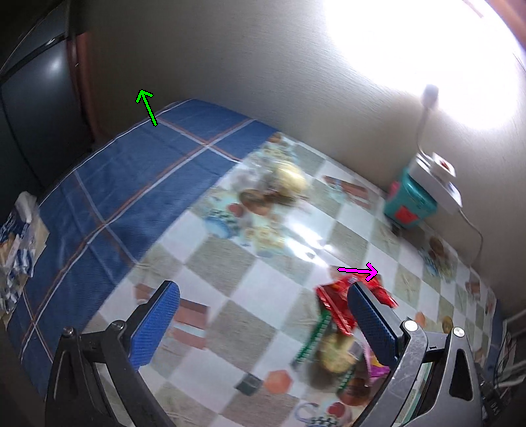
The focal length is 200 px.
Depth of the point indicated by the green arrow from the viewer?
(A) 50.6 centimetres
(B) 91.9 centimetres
(A)
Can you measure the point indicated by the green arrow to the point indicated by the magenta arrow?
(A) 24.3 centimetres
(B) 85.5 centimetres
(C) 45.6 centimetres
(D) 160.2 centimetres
(B)
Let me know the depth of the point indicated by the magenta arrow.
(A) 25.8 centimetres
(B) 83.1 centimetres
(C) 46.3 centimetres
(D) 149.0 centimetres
(A)
